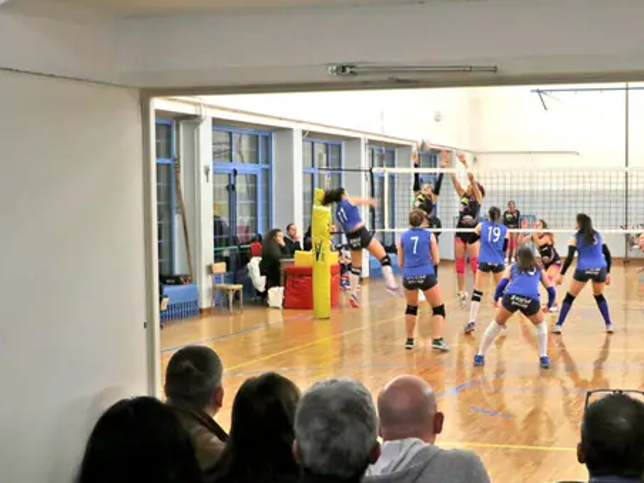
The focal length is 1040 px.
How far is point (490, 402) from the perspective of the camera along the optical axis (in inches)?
332

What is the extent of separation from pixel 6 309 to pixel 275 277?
1249 centimetres

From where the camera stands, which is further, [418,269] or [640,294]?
[640,294]

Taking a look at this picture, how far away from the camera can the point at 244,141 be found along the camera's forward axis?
691 inches

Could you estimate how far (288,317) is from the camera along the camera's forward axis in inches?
571

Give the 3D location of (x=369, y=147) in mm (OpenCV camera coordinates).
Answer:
(998, -1957, 21782)

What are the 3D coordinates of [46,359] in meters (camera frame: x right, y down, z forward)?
(-0.97, 0.42, 3.69)

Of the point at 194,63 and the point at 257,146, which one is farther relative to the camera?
the point at 257,146

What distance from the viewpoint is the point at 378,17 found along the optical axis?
376cm

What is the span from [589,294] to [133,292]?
14805 mm

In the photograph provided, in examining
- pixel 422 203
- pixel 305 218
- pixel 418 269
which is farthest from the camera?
pixel 305 218

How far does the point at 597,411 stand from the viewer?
8.28ft

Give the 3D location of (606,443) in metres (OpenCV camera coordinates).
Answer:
(0.69, 0.49, 2.48)

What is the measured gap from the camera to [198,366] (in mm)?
3233

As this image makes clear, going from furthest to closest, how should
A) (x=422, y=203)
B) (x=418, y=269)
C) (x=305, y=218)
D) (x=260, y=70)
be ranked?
(x=305, y=218) → (x=422, y=203) → (x=418, y=269) → (x=260, y=70)

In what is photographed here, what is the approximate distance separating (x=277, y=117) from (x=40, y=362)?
13815 mm

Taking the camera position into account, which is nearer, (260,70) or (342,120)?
(260,70)

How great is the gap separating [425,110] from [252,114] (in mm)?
7562

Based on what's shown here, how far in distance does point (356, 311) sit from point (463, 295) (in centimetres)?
205

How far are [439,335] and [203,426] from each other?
8789 mm

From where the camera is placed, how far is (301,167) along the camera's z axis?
1852cm

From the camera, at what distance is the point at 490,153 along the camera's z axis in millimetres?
25197

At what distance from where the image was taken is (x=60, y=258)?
3.76m
